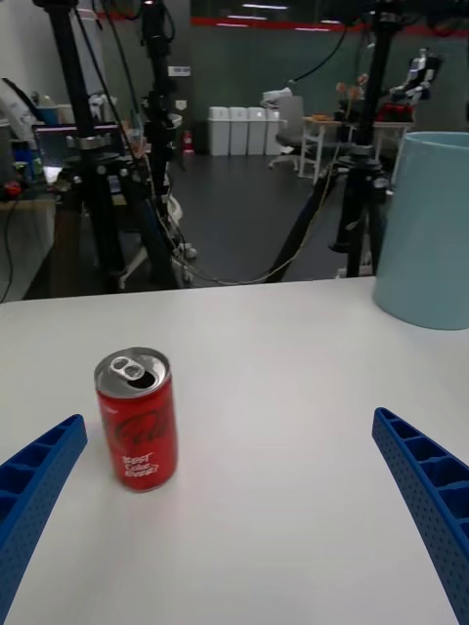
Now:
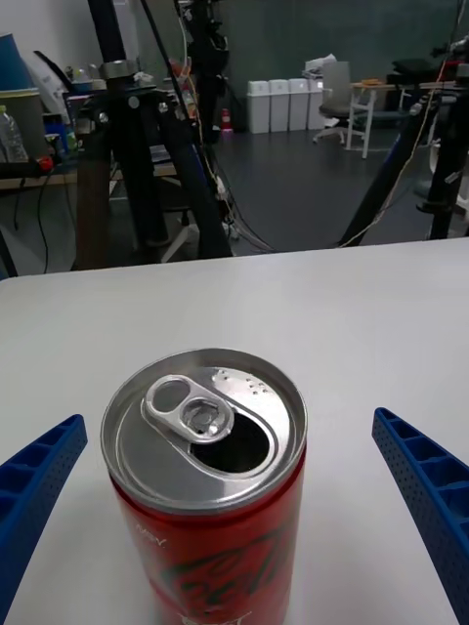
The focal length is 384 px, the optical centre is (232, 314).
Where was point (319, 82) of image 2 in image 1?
[276, 112]
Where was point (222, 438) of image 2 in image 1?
[139, 378]
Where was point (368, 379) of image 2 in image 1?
[242, 370]
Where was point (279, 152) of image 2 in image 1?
[238, 176]
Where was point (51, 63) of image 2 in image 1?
[18, 90]
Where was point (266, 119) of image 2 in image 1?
[226, 143]
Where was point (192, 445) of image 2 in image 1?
[128, 381]
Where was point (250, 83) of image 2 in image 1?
[211, 108]
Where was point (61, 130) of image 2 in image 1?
[28, 157]
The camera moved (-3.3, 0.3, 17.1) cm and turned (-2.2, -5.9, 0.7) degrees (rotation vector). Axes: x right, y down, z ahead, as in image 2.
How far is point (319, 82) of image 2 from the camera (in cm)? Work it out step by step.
In image 1: (276, 112)
Lens distortion: small
With the camera's turn undone = (276, 112) rotated by (2.2, 5.9, -0.7) degrees = (315, 88)
Shift in y = 88 - 82 = 6 px, too small to triangulate
Depth ≈ 578.5 cm
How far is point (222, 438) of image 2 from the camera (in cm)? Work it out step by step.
In image 1: (139, 378)
Lens distortion: small
With the camera's turn undone = (139, 378) rotated by (2.2, 5.9, -0.7) degrees = (181, 363)
Shift in y = 363 - 438 = -75 px
Pixels from centre = 363 - 314 = 49 px
Depth = (focal length · move down - pixels from centre · move ahead) / shift = (384 · 0.3 - 49 · 17.1) / (-75) = (115.2 - 837.9) / (-75) = -722.7 / (-75) = 9.6 cm
